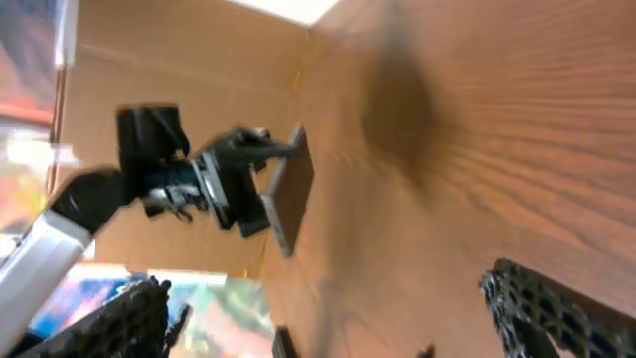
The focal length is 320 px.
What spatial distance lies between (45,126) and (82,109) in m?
0.10

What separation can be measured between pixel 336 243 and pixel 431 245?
22.8 centimetres

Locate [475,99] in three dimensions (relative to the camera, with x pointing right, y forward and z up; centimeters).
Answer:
(14.3, 28.6, 6.9)

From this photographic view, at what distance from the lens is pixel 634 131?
174 mm

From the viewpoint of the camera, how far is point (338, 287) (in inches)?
19.18

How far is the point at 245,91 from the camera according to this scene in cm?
94.0

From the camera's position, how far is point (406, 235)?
0.35 m

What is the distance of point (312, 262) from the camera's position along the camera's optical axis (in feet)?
2.00

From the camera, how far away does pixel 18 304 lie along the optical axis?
34.2cm

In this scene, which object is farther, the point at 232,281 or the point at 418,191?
the point at 232,281

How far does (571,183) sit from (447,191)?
0.11 m

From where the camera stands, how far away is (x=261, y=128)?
974 mm

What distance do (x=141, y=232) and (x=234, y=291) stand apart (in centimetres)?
34.6

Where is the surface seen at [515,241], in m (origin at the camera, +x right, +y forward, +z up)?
(0.143, 0.229, -0.046)

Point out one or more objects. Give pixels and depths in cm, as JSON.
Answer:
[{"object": "phone", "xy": [290, 189], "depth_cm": 33.1}]

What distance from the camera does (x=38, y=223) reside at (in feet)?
1.12

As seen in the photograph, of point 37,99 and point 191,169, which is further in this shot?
point 37,99

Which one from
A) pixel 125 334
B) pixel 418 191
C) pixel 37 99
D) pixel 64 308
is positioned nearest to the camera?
pixel 125 334
